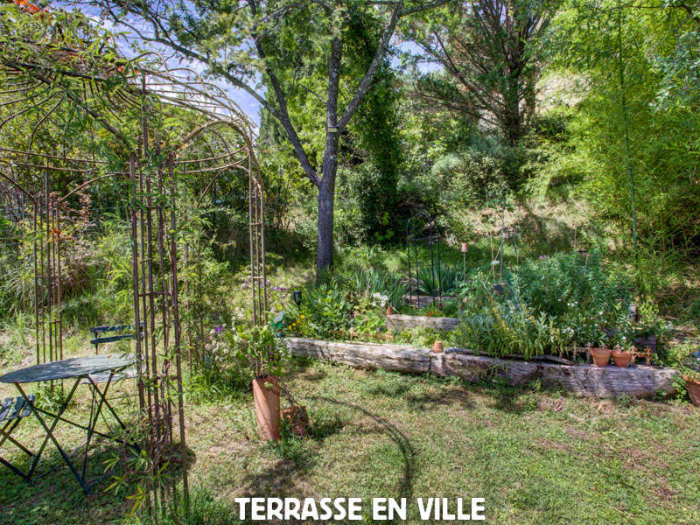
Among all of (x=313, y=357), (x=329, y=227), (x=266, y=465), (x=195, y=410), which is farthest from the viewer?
(x=329, y=227)

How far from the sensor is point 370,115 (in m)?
7.36

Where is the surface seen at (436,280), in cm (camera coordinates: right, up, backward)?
(126, -26, -553)

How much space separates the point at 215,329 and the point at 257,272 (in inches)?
35.8

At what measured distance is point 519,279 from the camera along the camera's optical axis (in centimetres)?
374

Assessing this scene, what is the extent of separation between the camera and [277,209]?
8.38 metres

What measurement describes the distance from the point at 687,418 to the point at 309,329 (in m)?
3.50

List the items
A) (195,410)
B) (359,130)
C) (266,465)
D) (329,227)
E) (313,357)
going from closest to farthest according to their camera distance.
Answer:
(266,465), (195,410), (313,357), (329,227), (359,130)

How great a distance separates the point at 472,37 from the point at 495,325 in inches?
349

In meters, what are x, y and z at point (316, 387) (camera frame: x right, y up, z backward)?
(-0.31, -1.16, -3.57)

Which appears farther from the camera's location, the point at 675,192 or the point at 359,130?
the point at 359,130

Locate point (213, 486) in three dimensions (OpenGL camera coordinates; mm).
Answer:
(-804, -1327, -2274)

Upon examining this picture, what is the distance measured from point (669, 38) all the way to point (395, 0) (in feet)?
11.4

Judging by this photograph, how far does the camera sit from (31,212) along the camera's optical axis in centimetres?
529

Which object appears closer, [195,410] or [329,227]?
[195,410]

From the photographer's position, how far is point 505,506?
2040 mm

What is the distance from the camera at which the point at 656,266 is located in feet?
15.0

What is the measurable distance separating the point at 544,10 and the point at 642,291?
4474 mm

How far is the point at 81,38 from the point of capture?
1.69 metres

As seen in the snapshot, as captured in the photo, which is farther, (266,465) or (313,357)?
(313,357)

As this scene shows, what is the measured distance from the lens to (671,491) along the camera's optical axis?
2.09m

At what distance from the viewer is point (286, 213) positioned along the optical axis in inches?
342

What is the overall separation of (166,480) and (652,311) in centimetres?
423
